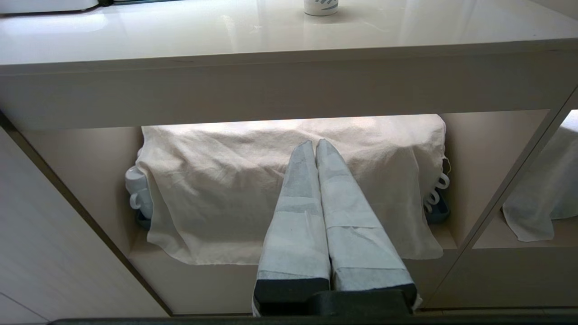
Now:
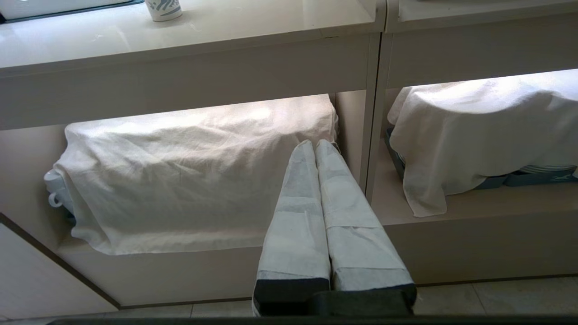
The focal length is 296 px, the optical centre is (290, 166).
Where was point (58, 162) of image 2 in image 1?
[140, 160]
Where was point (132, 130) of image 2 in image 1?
[223, 129]
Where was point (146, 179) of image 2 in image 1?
[238, 185]
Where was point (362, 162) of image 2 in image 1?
[502, 184]
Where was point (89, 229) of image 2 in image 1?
[165, 234]
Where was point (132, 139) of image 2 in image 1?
[221, 139]
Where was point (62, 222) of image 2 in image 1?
[135, 225]
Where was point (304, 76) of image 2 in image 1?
[495, 89]
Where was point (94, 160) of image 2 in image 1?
[178, 160]
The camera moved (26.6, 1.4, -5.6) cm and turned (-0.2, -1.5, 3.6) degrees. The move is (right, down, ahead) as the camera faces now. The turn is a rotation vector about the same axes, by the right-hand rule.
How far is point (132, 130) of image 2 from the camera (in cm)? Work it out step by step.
Match in image 1: (223, 129)
Lens distortion: small
Without the rotation = (223, 129) rotated by (0.2, 1.5, -3.6) degrees = (229, 132)
Parallax in x = 229 - 132 = 97 px
Pixels from centre = 229 - 290 = -61 px
Depth = (focal length * move right - pixels from centre * move ahead) / parallax = (296 * 26.6 - (-61) * (-5.6)) / 97 = (7873.6 - 341.6) / 97 = 7532 / 97 = 77.6 cm
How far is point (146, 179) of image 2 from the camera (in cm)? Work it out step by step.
Match in image 1: (238, 185)
Lens distortion: small
Without the rotation = (238, 185) rotated by (0.2, 1.5, -3.6) degrees = (247, 187)
Parallax in x = 247 - 146 = 101 px
Pixels from centre = 247 - 290 = -43 px
Depth = (focal length * move right - pixels from centre * move ahead) / parallax = (296 * 26.6 - (-43) * (-5.6)) / 101 = (7873.6 - 240.8) / 101 = 7632.8 / 101 = 75.6 cm
